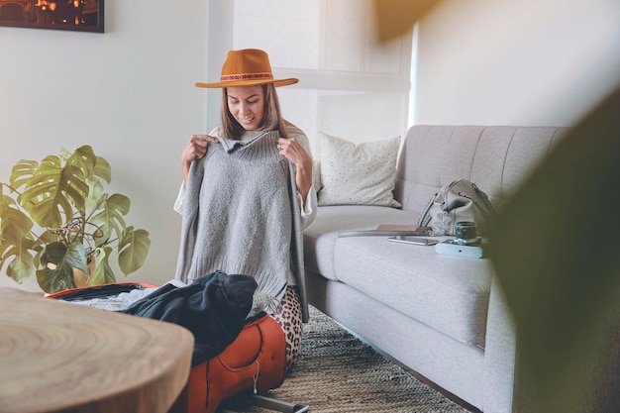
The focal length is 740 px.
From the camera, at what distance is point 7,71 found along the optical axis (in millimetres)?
3053

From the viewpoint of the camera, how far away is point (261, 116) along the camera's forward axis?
8.16 ft

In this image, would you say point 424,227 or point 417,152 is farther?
point 417,152

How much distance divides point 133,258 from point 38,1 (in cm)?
112

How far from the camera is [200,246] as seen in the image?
94.0 inches

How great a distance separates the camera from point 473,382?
5.69 feet

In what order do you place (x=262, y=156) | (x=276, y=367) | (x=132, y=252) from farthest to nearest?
1. (x=132, y=252)
2. (x=262, y=156)
3. (x=276, y=367)

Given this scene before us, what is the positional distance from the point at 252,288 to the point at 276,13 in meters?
1.60

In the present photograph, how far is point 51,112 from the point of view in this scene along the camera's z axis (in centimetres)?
314

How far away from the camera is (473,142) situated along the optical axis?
231cm

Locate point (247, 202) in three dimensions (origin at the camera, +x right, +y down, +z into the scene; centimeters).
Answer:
(-20, -1, 237)

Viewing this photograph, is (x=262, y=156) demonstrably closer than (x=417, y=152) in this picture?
Yes

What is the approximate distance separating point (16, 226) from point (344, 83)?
2.74 meters

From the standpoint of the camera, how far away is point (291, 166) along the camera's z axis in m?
2.37

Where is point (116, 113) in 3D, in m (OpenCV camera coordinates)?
(-0.85, -0.41, 3.24)

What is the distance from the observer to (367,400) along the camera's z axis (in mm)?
2043

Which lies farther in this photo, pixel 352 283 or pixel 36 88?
pixel 36 88

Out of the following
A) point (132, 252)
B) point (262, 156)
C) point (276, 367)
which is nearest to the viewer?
point (276, 367)

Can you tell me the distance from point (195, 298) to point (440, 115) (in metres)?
1.74

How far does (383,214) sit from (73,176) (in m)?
1.18

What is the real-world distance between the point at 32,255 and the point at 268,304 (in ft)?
4.31

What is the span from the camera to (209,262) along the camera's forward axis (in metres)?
2.39

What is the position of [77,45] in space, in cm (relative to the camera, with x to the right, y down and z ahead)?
(-99, -69, 316)
